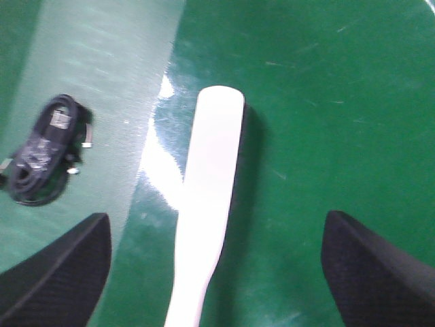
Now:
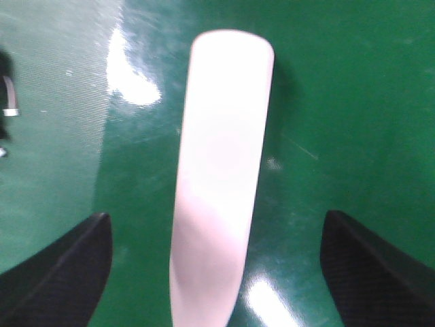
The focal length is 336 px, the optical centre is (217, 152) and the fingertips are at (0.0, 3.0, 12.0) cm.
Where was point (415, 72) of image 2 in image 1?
[347, 121]
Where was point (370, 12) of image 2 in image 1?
[314, 85]
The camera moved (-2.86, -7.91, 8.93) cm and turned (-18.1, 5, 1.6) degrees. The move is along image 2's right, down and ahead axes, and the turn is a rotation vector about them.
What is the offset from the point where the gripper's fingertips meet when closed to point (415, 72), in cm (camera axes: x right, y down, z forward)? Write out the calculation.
Match in image 1: (347, 121)
Lens distortion: small
With the camera's turn undone = (347, 121) rotated by (18.1, -5, -1.6) degrees = (321, 6)
Shift in x = 321 - 415 = -94 px
Pixels from centre = 321 - 217 = 104 px
Depth = (focal length * move right - pixels from centre * move ahead) / shift = (336 * (-2.86) - 104 * 8.93) / (-94) = (-960.96 - 928.72) / (-94) = -1889.68 / (-94) = 20.1 cm
Right of the camera ~ 11.7 cm
Down from the camera ~ -4.7 cm
From the fingertips = (right, down, depth) - fingertips = (11.7, -4.7, 20.1) - (0.0, 3.0, 12.0) = (11.7, -7.7, 8.1) cm
Between the fingers? no
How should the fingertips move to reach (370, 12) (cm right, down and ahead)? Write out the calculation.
Match in image 1: (314, 85)
Lens distortion: small
With the camera's turn undone = (314, 85) rotated by (18.1, -5, -1.6) degrees = (289, -37)
Shift in x = 289 - 370 = -81 px
Pixels from centre = 289 - 217 = 72 px
Depth = (focal length * move right - pixels from centre * move ahead) / shift = (336 * (-2.86) - 72 * 8.93) / (-81) = (-960.96 - 642.96) / (-81) = -1603.92 / (-81) = 19.8 cm
Right of the camera ~ 8.9 cm
Down from the camera ~ -8.1 cm
From the fingertips = (right, down, depth) - fingertips = (8.9, -8.1, 19.8) - (0.0, 3.0, 12.0) = (8.9, -11.1, 7.8) cm
Between the fingers? no
